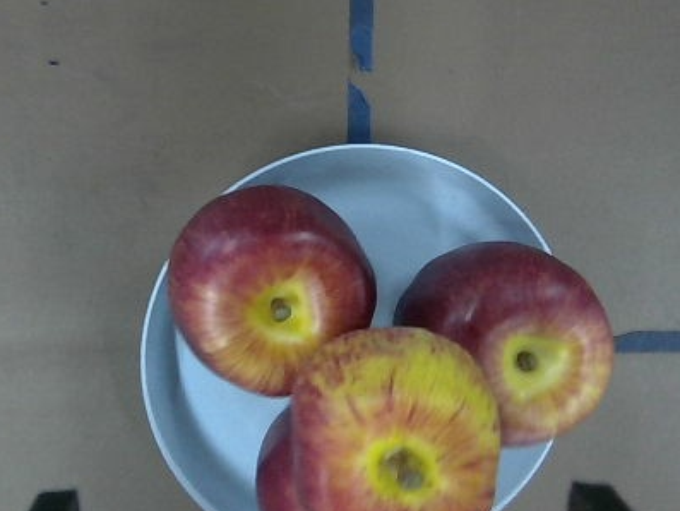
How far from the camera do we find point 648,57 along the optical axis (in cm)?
34.9

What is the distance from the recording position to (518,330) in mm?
287

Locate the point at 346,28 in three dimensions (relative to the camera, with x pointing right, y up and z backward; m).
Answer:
(0.003, 0.094, -0.326)

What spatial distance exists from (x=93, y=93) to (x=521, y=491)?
260 mm

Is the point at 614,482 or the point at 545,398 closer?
the point at 545,398

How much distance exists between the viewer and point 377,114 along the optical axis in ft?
1.098

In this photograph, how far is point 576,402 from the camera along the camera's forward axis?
294mm

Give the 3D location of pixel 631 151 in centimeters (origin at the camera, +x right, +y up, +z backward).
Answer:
(12.5, 4.5, -35.5)

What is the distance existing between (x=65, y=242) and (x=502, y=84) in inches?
7.70

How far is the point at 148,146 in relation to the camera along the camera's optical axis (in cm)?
32.3

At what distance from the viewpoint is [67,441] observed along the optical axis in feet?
1.121

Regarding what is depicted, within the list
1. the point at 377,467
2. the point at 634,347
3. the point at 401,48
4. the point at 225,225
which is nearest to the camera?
the point at 377,467

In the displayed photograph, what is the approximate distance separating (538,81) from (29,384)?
9.96 inches

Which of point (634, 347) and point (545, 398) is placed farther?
point (634, 347)

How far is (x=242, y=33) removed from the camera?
0.320 m

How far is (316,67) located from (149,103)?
0.231ft

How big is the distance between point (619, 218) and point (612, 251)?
1.5cm

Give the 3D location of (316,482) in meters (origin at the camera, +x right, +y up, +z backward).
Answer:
(-0.007, -0.064, -0.230)

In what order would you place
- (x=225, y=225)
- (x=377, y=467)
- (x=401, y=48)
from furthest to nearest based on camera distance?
(x=401, y=48) → (x=225, y=225) → (x=377, y=467)

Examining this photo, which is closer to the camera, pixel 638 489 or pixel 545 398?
pixel 545 398

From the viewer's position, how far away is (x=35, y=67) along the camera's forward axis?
0.310 meters

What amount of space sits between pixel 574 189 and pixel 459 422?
164mm

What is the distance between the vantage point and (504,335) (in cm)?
28.6
